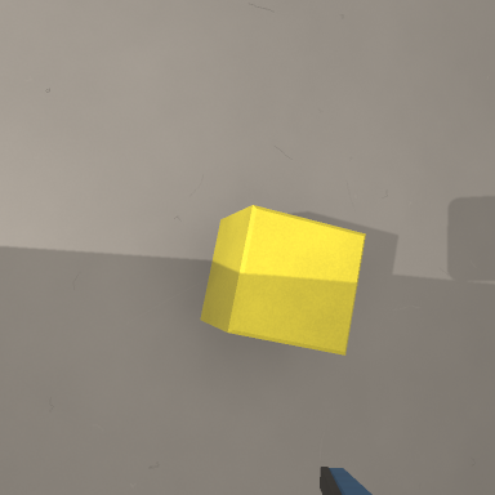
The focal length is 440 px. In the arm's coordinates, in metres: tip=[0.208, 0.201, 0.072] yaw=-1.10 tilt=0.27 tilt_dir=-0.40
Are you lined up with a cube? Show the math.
Cube: pixel (284, 279)
Spot straight below the gripper: (135, 405)
Gap right in the picture ~ 0.043 m
Gap up in the picture ~ 0.050 m
Picture right, in the arm's axes = (cos(yaw), sin(yaw)) = (cos(-1.10), sin(-1.10)) = (0.454, -0.891)
Picture up, in the arm's axes = (-sin(yaw), cos(yaw)) = (0.891, 0.454)
Move = gap right * picture right + gap up * picture up = 0.043 * (0.454, -0.891) + 0.050 * (0.891, 0.454) = (0.064, -0.016) m
Target = tip + move = (0.208, 0.201) + (0.064, -0.016) = (0.272, 0.185) m
Distance to move = sqrt(0.064**2 + (-0.016)**2) = 0.066 m
Lined up (within 0.02 m)? 0.066 >= 0.02, so no
